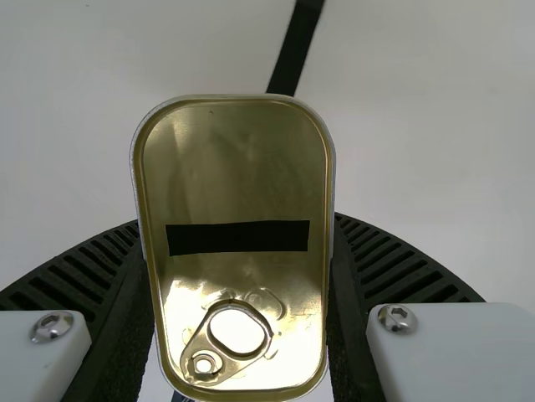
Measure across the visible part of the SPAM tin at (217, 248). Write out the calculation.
Real span ≈ 5.4 cm
Endpoints: (142, 248), (332, 248)
Span in the image = 332 - 142 = 190 px
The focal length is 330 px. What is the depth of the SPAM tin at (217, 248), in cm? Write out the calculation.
Depth = focal length × real span / span in the image = 330 × 5.4 / 190 = 9.4 cm
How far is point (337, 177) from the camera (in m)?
0.239
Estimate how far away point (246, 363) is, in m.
0.098
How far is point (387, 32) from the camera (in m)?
0.226
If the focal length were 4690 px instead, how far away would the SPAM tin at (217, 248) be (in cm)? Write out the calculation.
Depth = focal length × real span / span in the image = 4690 × 5.4 / 190 = 133.3 cm
